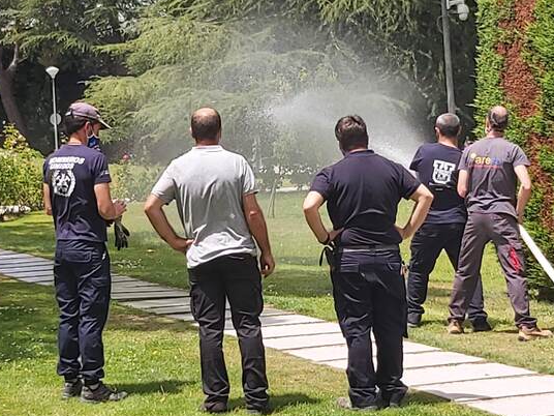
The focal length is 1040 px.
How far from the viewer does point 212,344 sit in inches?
228

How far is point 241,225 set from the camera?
18.9 feet

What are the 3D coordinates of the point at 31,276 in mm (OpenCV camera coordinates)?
(-3078, 862, 13006)

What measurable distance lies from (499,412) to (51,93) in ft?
149

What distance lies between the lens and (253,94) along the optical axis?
3201 cm

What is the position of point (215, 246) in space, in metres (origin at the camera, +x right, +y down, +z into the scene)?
(-0.34, 0.21, 5.70)

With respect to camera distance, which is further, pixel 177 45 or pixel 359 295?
pixel 177 45

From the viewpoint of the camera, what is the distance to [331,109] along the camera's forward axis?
100 feet

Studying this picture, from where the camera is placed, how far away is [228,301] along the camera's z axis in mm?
5888

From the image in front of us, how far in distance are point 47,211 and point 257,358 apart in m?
1.63

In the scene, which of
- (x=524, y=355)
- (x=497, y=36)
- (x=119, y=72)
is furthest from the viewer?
(x=119, y=72)

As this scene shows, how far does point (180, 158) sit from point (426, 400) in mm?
2008

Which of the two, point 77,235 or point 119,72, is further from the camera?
point 119,72

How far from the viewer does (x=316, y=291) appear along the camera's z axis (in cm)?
1116

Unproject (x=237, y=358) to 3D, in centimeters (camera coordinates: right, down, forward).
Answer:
(-29, 108, 747)

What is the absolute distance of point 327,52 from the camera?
31616mm

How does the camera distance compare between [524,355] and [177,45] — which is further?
[177,45]

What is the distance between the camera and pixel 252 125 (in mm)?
32482

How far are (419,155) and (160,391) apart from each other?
3.19 m

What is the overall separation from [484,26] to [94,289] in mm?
6121

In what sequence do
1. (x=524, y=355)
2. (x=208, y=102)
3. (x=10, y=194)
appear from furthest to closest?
(x=208, y=102), (x=10, y=194), (x=524, y=355)

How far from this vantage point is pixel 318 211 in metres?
5.87

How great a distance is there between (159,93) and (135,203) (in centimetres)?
673
